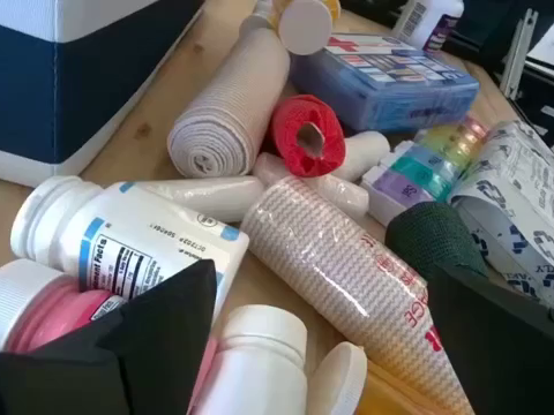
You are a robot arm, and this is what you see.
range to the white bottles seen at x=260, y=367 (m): 0.14
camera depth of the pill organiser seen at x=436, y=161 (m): 0.31
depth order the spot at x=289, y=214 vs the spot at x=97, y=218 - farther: spot at x=289, y=214
